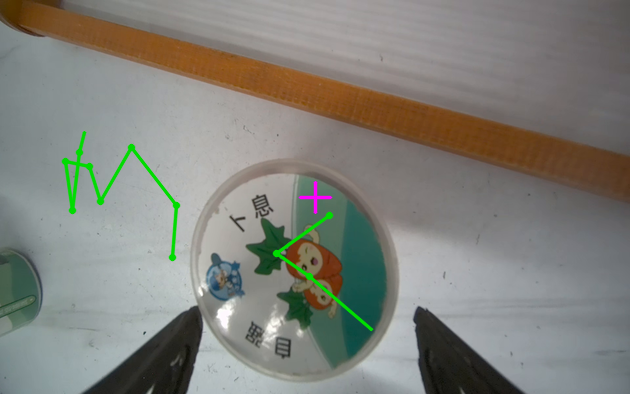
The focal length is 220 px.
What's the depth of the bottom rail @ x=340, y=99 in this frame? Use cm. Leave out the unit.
14.5
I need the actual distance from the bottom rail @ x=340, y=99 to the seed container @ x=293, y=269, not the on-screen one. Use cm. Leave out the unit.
10.8
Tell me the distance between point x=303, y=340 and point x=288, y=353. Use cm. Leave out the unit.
0.8
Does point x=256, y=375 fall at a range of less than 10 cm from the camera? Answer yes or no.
No.
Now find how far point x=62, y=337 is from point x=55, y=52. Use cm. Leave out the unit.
25.9
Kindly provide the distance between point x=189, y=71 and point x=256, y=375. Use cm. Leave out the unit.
23.3
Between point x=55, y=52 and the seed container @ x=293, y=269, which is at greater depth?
point x=55, y=52
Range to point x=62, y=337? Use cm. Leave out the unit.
22.5
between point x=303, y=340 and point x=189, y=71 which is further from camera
point x=189, y=71
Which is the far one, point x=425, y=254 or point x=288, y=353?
point x=425, y=254
